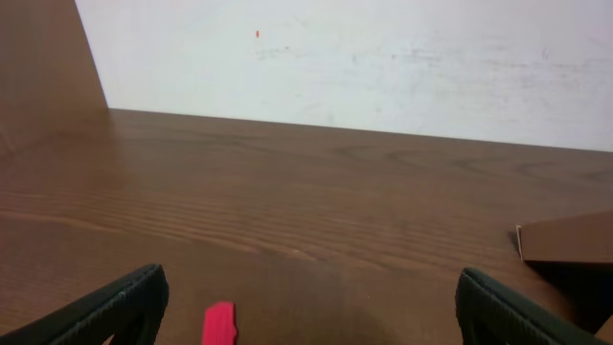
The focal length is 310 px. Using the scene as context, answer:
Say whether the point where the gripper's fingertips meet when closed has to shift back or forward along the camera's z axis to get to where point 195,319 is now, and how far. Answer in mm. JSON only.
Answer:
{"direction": "forward", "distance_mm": 169}

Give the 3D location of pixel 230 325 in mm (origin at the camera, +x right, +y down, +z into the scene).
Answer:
(-64, 124, 252)

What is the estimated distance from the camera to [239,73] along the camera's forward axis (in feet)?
1.954

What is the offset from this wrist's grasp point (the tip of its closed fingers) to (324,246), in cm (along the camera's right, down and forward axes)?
(1.7, 4.7, 24.6)

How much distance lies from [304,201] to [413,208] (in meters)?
0.142

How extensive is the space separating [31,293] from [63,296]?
0.103 ft

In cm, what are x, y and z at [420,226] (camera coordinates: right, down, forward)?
(13.4, 6.4, 37.3)

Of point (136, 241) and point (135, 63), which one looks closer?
point (136, 241)

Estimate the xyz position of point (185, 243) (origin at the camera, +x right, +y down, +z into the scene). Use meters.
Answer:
(-0.136, 0.078, 0.341)

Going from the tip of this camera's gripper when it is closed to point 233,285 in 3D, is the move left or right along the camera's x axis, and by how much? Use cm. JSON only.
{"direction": "left", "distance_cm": 7.1}

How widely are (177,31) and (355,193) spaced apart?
453mm

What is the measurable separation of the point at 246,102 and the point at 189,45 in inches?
5.82

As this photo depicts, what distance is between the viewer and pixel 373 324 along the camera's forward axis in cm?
26.5

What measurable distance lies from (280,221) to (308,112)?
29.5cm

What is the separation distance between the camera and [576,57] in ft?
1.594

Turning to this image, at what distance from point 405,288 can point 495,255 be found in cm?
12.0

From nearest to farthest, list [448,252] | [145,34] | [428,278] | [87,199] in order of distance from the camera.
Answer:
[428,278] < [448,252] < [87,199] < [145,34]

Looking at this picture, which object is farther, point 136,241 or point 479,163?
point 479,163

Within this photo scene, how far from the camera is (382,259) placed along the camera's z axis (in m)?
0.328

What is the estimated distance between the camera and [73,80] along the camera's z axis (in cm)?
60.2

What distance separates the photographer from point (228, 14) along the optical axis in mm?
547

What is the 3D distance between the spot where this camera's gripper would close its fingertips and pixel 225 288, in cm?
22.5

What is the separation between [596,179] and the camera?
0.477m

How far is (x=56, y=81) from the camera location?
0.569 meters

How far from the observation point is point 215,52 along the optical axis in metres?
0.584

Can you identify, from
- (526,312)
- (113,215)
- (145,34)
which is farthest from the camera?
(145,34)

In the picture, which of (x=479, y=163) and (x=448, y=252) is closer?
(x=448, y=252)
